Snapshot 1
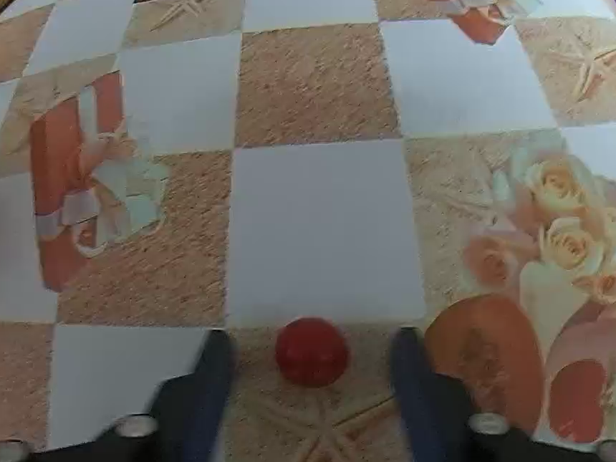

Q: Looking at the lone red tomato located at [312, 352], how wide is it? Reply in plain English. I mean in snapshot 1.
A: Approximately 0.020m.
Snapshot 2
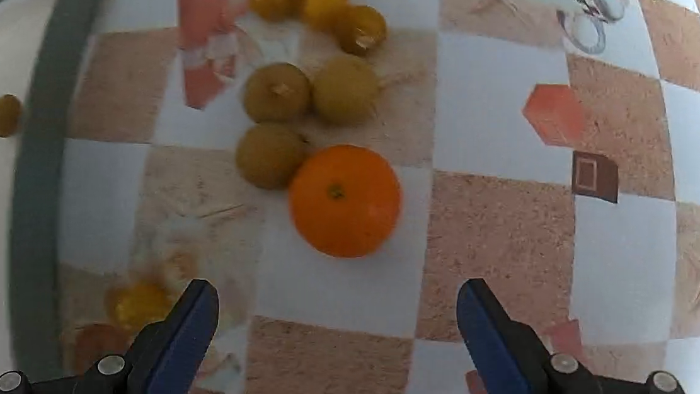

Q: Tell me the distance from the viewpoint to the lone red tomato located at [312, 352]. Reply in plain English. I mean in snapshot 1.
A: The depth is 0.113m.
